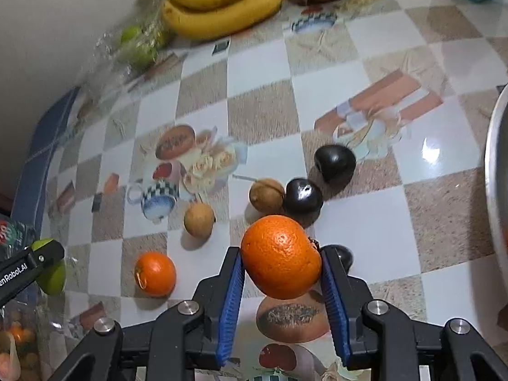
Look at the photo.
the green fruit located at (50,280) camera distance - 18 cm
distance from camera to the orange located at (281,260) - 10 cm
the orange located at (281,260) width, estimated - 3 cm
